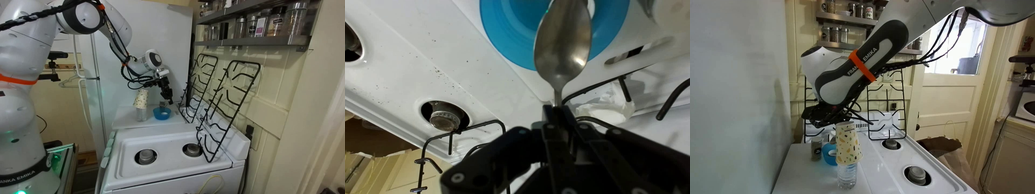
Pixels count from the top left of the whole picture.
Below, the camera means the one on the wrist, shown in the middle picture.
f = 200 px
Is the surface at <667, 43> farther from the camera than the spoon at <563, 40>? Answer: Yes.
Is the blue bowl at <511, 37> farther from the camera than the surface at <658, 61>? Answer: No.
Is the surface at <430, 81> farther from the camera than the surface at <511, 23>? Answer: Yes.
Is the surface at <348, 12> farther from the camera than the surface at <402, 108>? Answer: No.
